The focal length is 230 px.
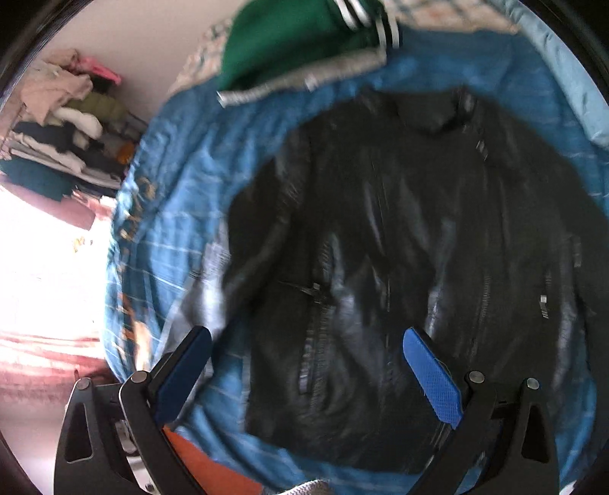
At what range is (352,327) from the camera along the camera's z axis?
0.224 m

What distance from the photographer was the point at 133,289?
16.00 inches

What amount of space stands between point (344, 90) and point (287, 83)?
4.15 inches

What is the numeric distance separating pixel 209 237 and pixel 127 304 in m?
0.278

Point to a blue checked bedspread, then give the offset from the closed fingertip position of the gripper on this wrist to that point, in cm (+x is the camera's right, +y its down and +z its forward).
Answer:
[183,198], offset (-24.4, -15.1, 27.4)

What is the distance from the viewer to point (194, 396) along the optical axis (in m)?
0.280

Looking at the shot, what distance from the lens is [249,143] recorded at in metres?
0.364

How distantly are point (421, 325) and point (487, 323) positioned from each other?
69 millimetres

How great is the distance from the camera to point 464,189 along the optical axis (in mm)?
199

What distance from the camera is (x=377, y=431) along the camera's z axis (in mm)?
181

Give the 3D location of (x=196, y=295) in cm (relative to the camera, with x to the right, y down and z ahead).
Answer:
(-16.1, 5.6, 31.0)

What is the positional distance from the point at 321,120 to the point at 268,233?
0.594 feet

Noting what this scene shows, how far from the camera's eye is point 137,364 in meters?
0.366

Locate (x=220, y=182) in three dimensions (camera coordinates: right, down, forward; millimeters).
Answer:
(-150, -129, 372)

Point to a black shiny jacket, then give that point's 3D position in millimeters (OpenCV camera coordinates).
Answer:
[400,248], at (93, -9, 221)

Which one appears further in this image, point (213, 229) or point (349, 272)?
point (213, 229)

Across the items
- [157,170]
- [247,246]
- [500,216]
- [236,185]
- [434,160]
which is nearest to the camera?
[500,216]

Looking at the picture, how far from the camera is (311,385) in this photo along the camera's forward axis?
0.225 metres

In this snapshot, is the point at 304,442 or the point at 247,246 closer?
the point at 304,442
